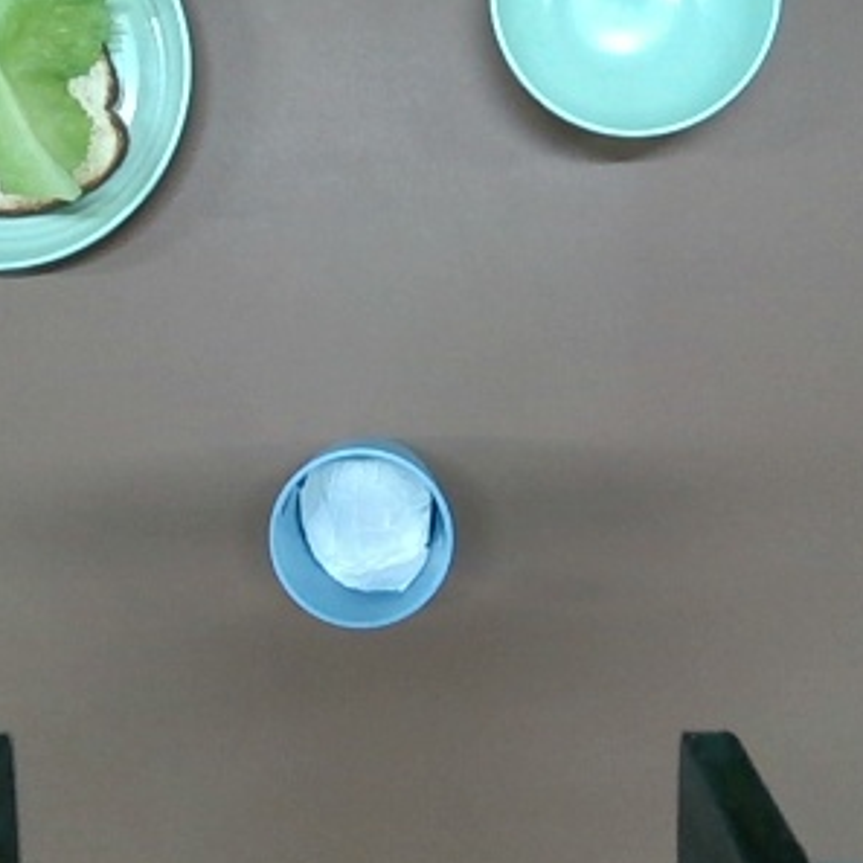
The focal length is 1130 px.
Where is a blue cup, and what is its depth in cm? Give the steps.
Location: (344, 608)
Opposite edges: (319, 453), (401, 617)
Size in the image = √((401 - 319)² + (617 - 453)²) = 183 px
Real size ≈ 9.0 cm
Depth = focal length × real size / size in the image = 1130 × 9.0 / 183 = 55.6 cm
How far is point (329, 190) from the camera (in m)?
0.58
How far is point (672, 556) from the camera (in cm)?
59.1
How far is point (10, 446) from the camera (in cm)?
58.5
